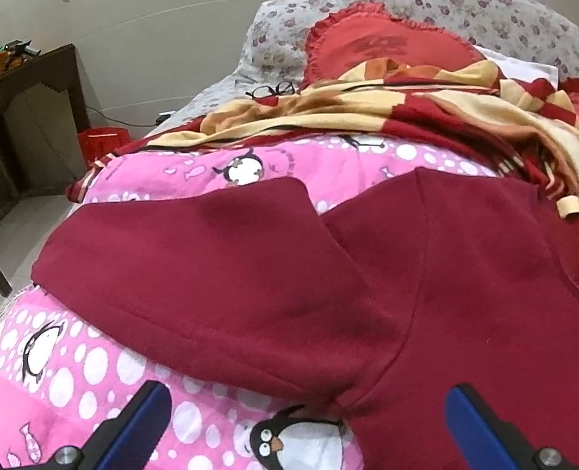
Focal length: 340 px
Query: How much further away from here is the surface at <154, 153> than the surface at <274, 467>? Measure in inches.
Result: ~7.8 inches
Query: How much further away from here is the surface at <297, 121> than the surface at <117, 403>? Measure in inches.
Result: ~6.1 inches
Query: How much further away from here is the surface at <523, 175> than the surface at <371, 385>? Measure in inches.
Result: ~4.4 inches
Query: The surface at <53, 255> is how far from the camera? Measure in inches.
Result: ~10.2 inches
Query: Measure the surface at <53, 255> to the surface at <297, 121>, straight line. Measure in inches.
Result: ~10.4 inches
